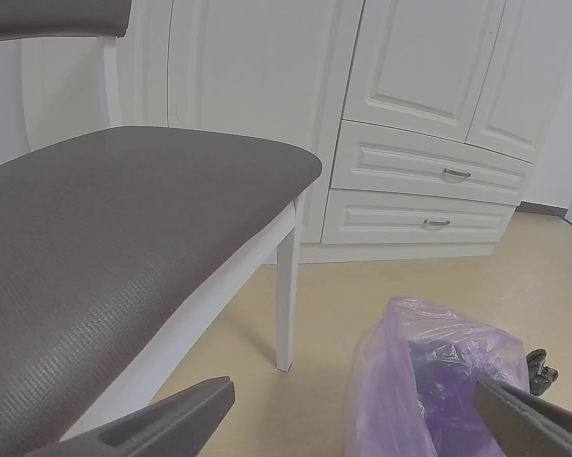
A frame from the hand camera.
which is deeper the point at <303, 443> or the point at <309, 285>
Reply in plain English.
It's the point at <309, 285>.
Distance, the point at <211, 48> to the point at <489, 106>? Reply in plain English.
About 75.8 centimeters apart.
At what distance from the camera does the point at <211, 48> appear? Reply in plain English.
Close to 51.2 centimeters.
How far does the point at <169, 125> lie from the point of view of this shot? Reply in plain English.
Somewhere near 58.7 centimeters.
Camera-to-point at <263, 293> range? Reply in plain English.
About 72.3 centimeters.
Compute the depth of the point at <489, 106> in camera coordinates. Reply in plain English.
Close to 60.5 centimeters.
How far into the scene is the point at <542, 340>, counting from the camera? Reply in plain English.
52.4 centimeters, roughly.
